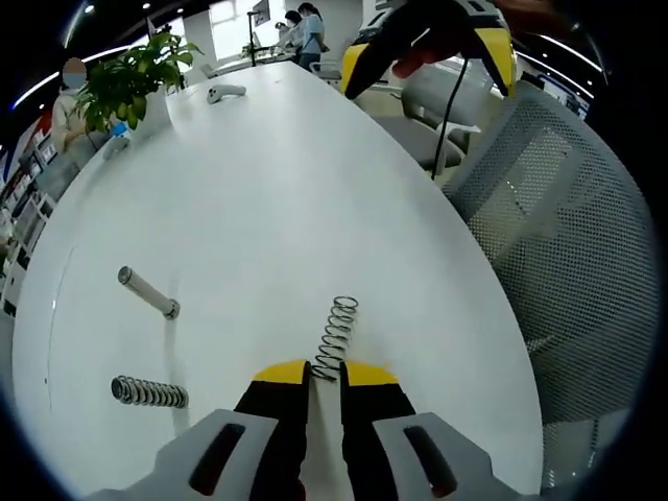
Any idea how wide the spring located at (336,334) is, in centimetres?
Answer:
1.6cm
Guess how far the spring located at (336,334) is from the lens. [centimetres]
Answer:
13.3cm
